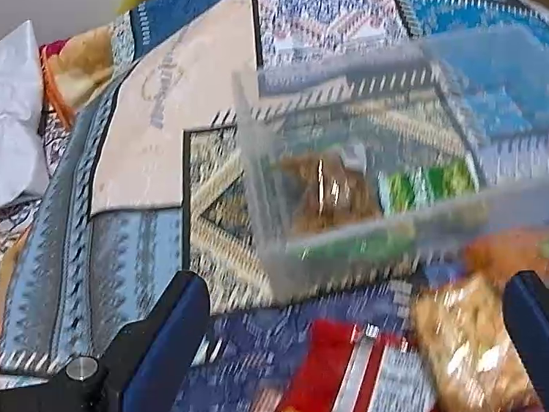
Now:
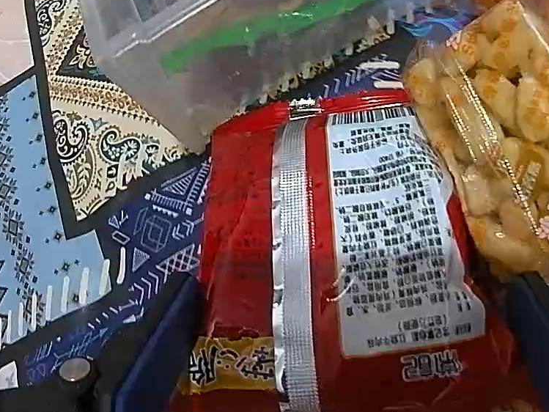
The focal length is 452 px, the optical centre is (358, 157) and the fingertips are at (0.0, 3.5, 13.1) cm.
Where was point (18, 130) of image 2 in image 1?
[162, 243]
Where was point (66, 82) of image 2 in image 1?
[205, 227]
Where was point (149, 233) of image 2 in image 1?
[239, 339]
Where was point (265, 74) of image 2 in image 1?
[334, 273]
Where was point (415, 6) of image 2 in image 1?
[434, 254]
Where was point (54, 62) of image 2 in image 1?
[198, 208]
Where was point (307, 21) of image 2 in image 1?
[368, 254]
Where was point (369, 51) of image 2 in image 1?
[398, 277]
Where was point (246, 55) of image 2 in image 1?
[328, 263]
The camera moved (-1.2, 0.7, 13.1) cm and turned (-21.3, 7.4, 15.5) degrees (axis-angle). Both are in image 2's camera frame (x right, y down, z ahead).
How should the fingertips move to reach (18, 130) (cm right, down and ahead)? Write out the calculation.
Match in image 1: (162, 243)
Lens distortion: too large to triangulate
Depth by eye: about 18.4 cm
Right of the camera: about -17.5 cm
Down from the camera: about -1.4 cm
From the fingertips = (right, down, depth) - fingertips = (-17.5, -1.4, 18.4) - (0.0, 3.5, 13.1) = (-17.5, -4.9, 5.3) cm
If I closed now, would that point be between the fingertips? no
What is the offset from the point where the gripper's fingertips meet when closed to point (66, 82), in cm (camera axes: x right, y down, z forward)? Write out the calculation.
Match in image 1: (205, 227)
Lens distortion: too large to triangulate
Depth by eye: about 19.5 cm
Right of the camera: about -15.0 cm
Down from the camera: about -3.9 cm
From the fingertips = (right, down, depth) - fingertips = (-15.0, -3.9, 19.5) - (0.0, 3.5, 13.1) = (-15.0, -7.4, 6.4) cm
If I closed now, would that point be between the fingertips? no
